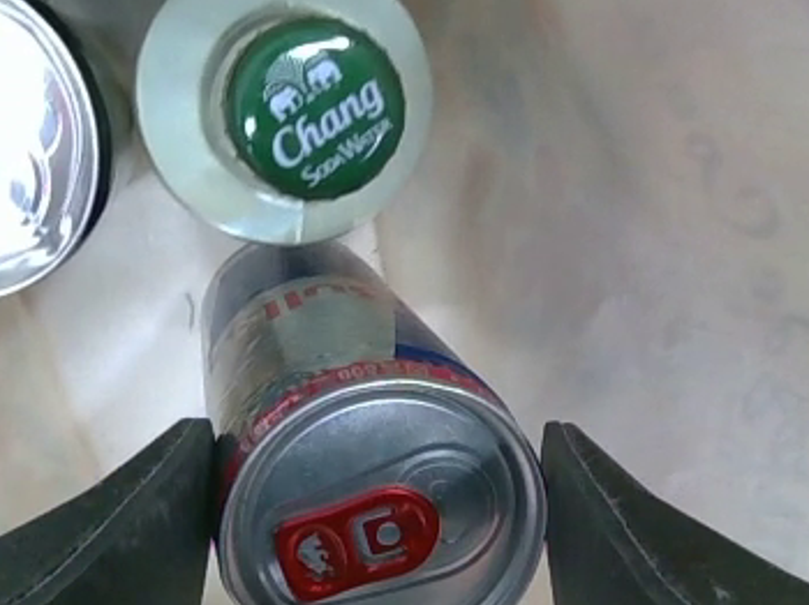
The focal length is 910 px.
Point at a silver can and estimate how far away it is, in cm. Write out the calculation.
Location: (384, 504)
Opposite edges: (224, 469), (531, 446)
Size in the image = sqrt((531 - 224)^2 + (469 - 446)^2) = 308 px
True size: about 4.7 cm
Distance = focal length * true size / size in the image = 910 * 4.7 / 308 = 13.9 cm
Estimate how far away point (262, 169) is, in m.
0.136
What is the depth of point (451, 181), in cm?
26.3
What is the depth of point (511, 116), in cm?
21.1
